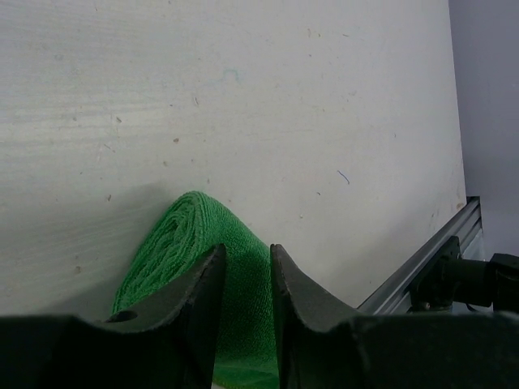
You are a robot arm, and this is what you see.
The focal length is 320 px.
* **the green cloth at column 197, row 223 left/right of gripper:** Left
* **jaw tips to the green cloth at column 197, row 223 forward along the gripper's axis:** 0.7 cm
